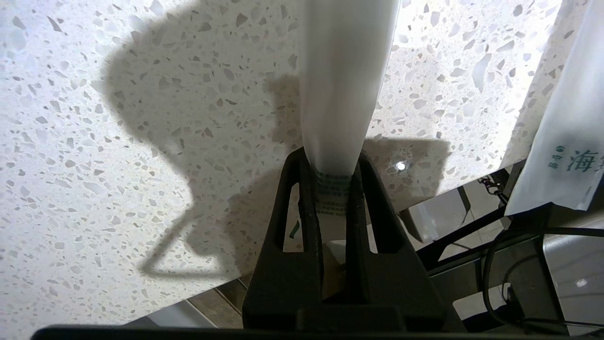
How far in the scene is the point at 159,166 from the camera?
13.7 cm

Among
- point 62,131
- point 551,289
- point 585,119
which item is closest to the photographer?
point 585,119

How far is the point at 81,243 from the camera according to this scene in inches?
6.32

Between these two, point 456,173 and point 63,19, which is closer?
point 63,19

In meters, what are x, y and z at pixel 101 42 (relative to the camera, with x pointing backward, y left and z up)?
(-0.112, 0.073, 0.047)

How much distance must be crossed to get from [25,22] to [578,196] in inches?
8.71

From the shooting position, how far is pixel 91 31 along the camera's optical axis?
4.33 inches

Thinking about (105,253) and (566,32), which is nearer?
(566,32)

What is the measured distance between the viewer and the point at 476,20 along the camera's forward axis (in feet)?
0.350

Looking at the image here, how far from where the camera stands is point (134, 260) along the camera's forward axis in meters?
0.166

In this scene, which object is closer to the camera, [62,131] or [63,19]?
[63,19]

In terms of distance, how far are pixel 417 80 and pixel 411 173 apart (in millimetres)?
41

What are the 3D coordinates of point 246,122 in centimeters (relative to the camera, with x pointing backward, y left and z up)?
(-12.6, 2.3, 2.0)

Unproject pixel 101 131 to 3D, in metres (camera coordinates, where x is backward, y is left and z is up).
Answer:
(-0.129, 0.085, 0.017)

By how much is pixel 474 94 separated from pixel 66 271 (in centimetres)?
22.4

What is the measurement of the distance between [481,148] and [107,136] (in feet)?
0.523

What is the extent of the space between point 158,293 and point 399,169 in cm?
15.3

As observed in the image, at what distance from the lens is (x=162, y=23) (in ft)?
0.355

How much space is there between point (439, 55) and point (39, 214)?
19.6 cm

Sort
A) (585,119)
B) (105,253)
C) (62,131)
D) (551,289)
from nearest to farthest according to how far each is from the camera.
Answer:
(585,119)
(62,131)
(105,253)
(551,289)

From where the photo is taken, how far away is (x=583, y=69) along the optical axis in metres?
0.102

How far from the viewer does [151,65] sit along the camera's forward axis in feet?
0.379

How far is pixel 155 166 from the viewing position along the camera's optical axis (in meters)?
0.137
